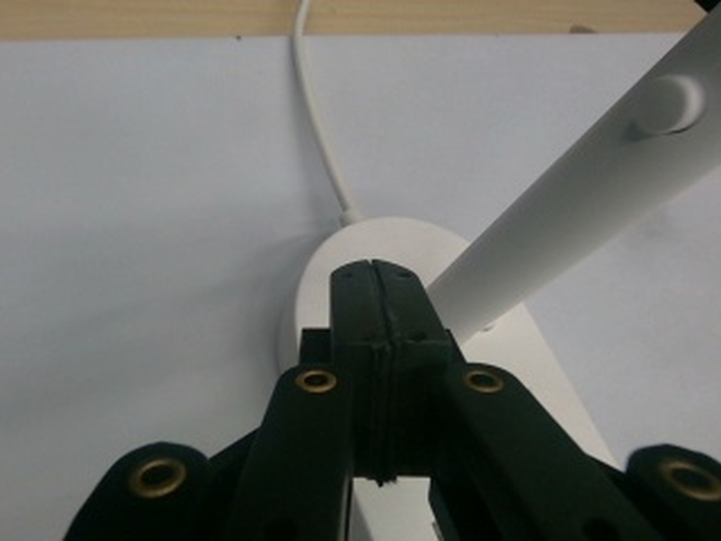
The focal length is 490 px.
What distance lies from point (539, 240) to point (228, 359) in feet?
0.390

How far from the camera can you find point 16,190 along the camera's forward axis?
18.4cm

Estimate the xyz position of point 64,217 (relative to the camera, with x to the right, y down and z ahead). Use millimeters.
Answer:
(-118, -21, 186)

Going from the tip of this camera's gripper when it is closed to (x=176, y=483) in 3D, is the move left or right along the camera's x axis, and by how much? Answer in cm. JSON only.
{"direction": "left", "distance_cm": 2.2}

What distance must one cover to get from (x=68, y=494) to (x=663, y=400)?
264 millimetres

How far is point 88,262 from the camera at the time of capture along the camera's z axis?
0.181 meters

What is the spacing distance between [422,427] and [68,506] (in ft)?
0.420

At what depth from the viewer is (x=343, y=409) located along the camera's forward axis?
0.065 metres

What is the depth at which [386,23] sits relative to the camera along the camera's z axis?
0.333 meters

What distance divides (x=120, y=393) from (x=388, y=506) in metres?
0.097

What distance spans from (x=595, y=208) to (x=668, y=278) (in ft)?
0.755

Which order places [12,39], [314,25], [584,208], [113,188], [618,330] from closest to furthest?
[584,208] < [113,188] < [12,39] < [618,330] < [314,25]

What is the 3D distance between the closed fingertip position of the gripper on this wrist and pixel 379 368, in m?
0.037

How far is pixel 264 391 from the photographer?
18.2 cm

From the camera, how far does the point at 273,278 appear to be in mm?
206

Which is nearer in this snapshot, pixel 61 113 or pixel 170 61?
pixel 61 113

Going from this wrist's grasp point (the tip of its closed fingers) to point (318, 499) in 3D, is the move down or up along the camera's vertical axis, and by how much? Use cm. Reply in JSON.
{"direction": "down", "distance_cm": 1.6}

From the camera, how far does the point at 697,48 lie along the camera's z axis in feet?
0.280

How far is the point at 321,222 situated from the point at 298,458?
178mm

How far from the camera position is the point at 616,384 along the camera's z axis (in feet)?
0.809

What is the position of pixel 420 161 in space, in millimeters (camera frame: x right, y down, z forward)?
(32, -60, 272)

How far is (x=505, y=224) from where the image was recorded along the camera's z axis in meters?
0.130

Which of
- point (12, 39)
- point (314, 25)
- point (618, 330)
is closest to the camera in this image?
point (12, 39)

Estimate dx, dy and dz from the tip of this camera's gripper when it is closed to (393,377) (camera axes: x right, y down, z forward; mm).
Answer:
(4, 9, -36)

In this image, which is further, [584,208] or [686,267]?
[686,267]

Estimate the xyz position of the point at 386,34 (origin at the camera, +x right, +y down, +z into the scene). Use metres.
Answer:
(0.017, -0.157, 0.327)

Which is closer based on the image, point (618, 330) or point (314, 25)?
point (618, 330)
